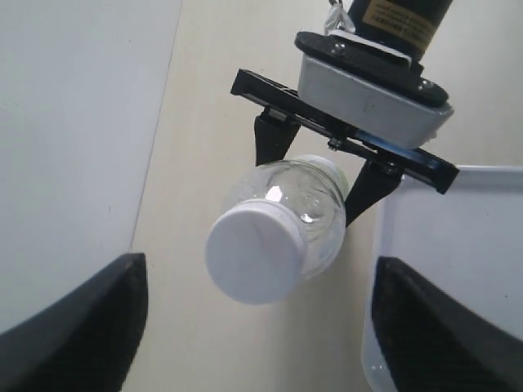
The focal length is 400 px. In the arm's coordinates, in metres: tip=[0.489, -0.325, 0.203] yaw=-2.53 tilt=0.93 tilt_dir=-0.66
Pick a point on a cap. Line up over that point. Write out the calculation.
Cap: pixel (254, 256)
Going straight down, the gripper lands at: (372, 362)
Offset right in the picture ≈ -0.012 m
Offset up in the picture ≈ 0.017 m
Picture right, in the arm's axes = (cos(yaw), sin(yaw)) = (cos(-2.53), sin(-2.53)) = (-0.819, -0.574)
Picture up, in the arm's axes = (-sin(yaw), cos(yaw)) = (0.574, -0.819)
Move = offset right · picture right + offset up · picture up = -0.012 · (-0.819, -0.574) + 0.017 · (0.574, -0.819) = (0.020, -0.007) m
Goal = tip + move = (0.489, -0.325) + (0.020, -0.007) = (0.509, -0.332) m
Distance to move = √(0.020² + (-0.007)²) = 0.021 m
Lined up already (within 0.02 m)? 0.021 ≥ 0.02, so no
